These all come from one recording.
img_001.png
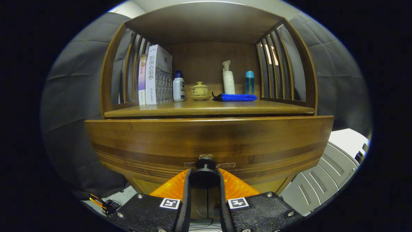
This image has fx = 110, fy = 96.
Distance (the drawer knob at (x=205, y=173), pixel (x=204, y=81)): 18.6 in
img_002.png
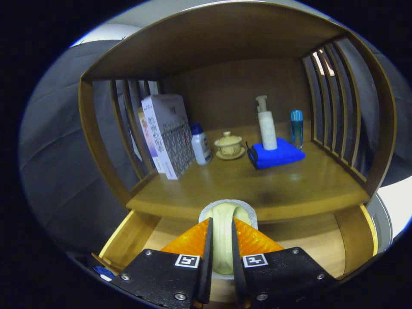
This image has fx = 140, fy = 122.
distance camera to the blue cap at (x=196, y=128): 14.7 in
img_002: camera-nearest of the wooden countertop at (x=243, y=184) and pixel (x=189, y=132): The wooden countertop at (x=243, y=184)
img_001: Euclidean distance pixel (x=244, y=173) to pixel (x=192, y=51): 23.1 in
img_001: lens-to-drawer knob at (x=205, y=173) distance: 4.4 in
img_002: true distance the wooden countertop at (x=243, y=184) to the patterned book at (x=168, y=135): 8.7 in
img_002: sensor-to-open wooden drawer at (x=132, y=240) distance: 9.2 in
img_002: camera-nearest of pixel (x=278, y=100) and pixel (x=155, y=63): Pixel (x=155, y=63)
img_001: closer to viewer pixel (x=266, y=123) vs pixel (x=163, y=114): Pixel (x=266, y=123)
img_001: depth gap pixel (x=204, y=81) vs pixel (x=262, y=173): 14.1 in
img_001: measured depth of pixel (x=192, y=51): 18.8 in
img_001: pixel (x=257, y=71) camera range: 19.2 in
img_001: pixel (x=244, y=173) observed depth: 5.9 in
